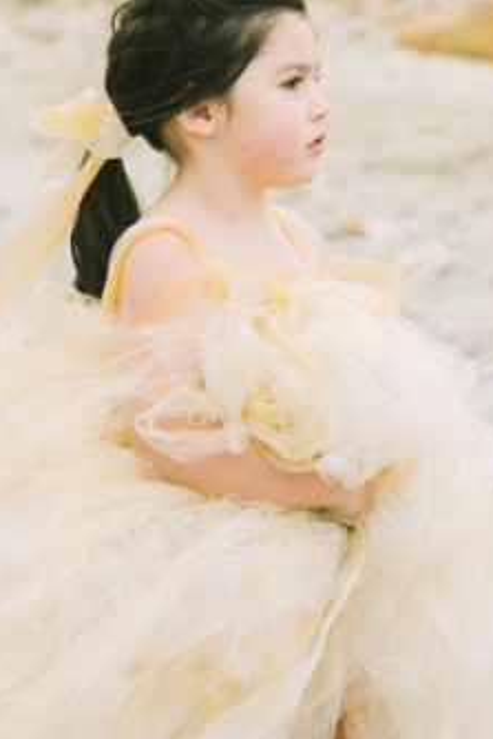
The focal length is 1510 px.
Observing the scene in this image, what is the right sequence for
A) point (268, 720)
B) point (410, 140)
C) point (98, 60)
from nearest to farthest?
point (268, 720) → point (98, 60) → point (410, 140)

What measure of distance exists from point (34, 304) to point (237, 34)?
41 centimetres

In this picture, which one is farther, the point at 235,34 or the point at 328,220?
the point at 328,220

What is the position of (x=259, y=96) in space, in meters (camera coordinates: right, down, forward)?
(0.01, -0.31, 1.71)

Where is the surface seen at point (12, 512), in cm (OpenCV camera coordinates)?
(-26, 16, 169)

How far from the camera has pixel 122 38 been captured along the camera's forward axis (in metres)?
1.76

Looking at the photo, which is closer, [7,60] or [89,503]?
[89,503]

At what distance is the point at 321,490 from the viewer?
1623mm

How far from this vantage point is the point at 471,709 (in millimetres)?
1685

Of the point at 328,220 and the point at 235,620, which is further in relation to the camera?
the point at 328,220

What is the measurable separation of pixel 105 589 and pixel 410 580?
33 cm

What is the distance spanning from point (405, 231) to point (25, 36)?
4709 millimetres

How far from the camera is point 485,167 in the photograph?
677 centimetres

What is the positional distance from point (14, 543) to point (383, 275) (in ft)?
1.84

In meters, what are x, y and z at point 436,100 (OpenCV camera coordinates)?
(1.03, -1.45, 8.26)

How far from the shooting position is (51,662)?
62.0 inches

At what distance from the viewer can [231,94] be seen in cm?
171

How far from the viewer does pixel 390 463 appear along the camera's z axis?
1631mm

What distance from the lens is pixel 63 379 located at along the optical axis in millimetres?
1757

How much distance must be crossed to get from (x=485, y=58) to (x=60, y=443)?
318 inches

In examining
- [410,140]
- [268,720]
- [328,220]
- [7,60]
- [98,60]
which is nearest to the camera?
[268,720]

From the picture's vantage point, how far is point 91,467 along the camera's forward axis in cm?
168

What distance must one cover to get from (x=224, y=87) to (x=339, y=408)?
0.40m
